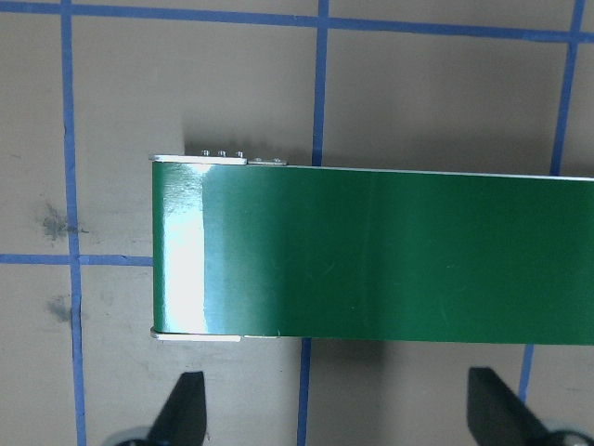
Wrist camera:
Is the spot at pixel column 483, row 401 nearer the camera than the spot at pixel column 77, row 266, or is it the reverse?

The closer one is the spot at pixel column 483, row 401.

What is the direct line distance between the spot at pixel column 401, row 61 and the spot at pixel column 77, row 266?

Looks like 0.382 m.

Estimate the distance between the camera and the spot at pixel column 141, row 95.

I'd estimate 0.413 m.

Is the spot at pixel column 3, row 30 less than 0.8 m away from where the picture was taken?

Yes.

